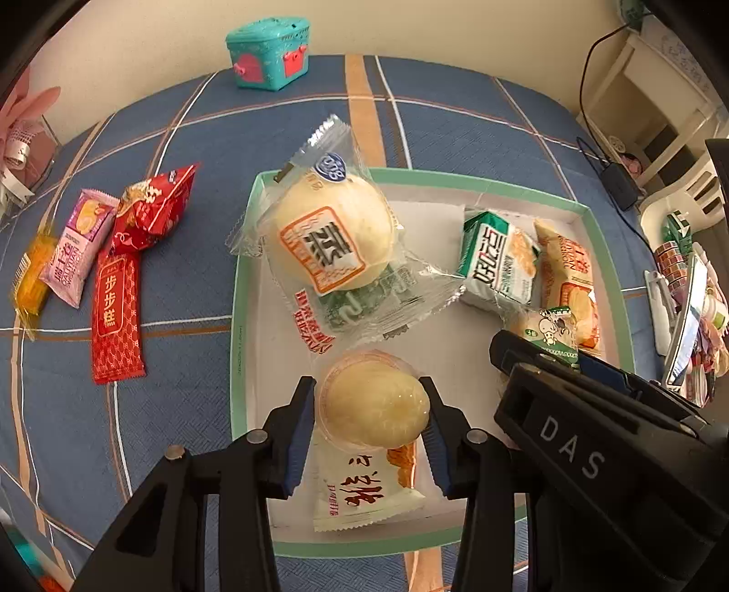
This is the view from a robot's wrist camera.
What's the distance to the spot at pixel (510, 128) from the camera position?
25.3 centimetres

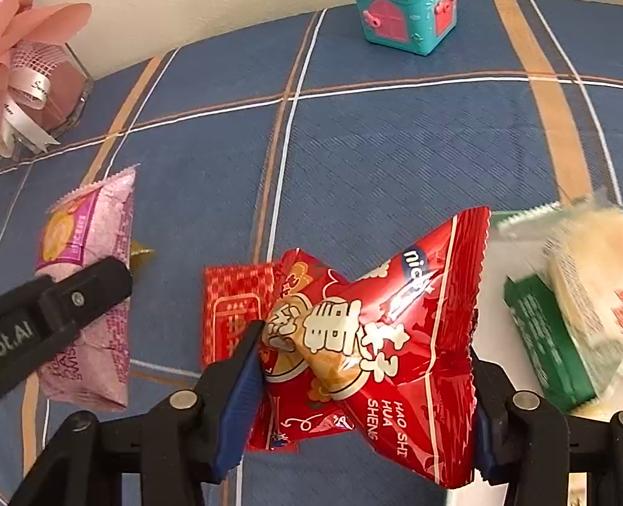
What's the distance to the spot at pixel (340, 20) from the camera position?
34.2 centimetres

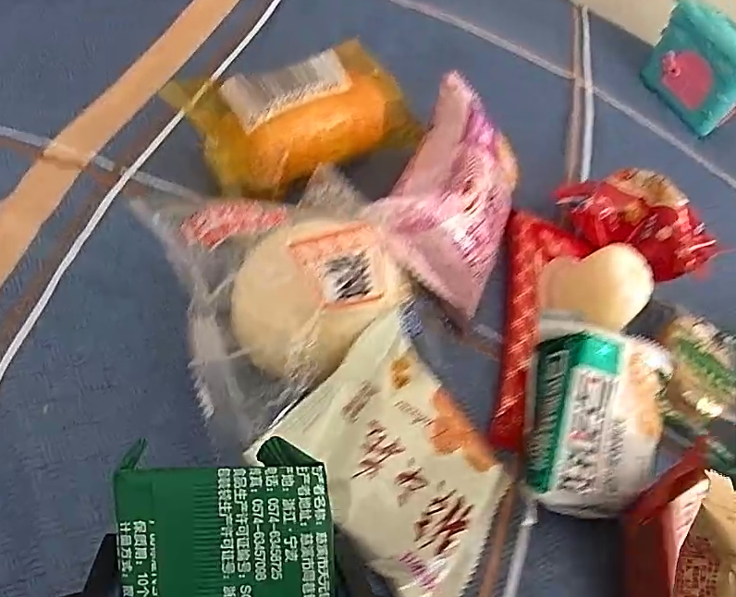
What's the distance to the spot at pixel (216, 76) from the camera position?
27.6 centimetres

